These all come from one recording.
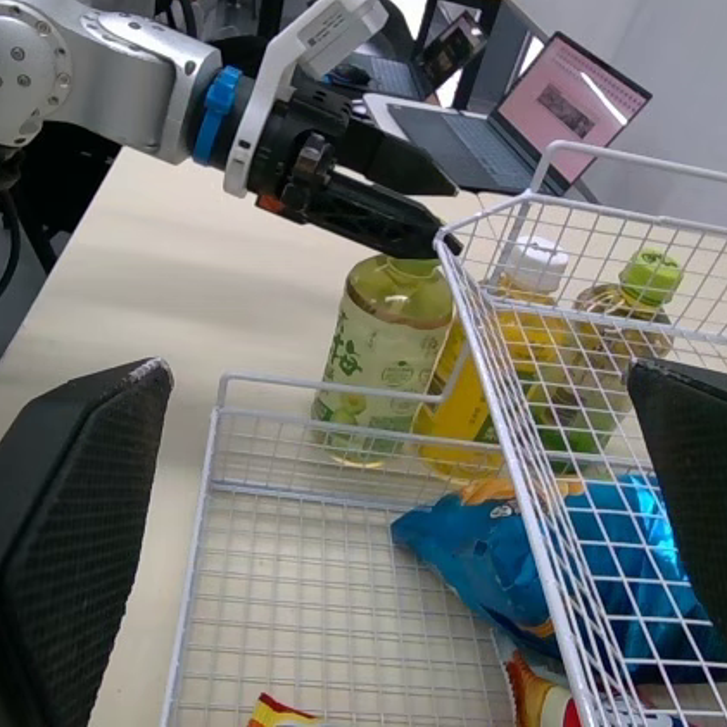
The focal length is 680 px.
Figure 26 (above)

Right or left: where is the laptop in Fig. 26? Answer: right
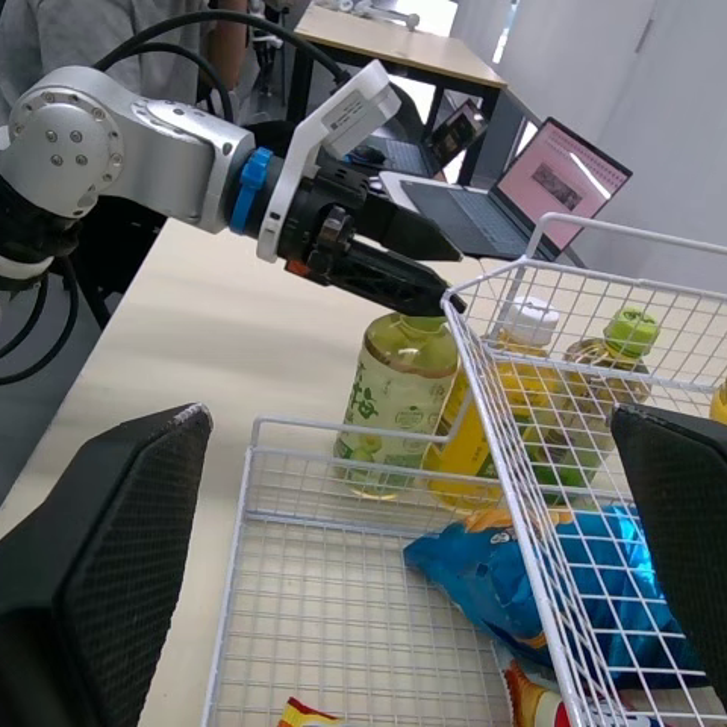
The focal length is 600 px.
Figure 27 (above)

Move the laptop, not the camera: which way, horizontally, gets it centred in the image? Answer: left
